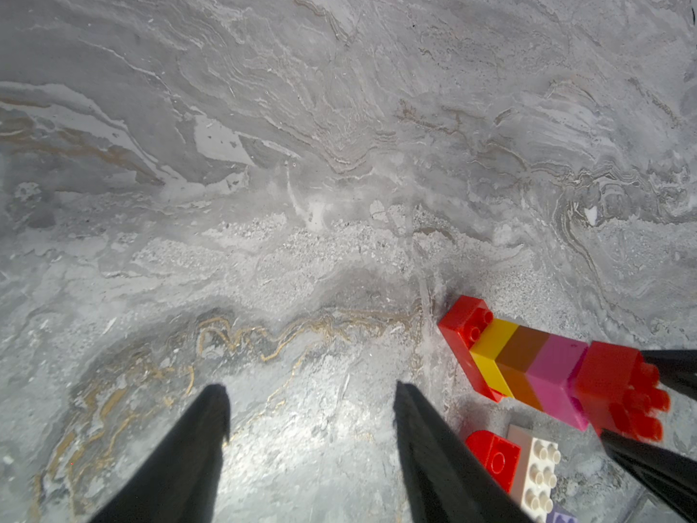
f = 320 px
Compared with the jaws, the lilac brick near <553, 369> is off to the right.
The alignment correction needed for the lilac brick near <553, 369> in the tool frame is 133mm right and 61mm down.
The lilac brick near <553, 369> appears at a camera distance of 179mm.
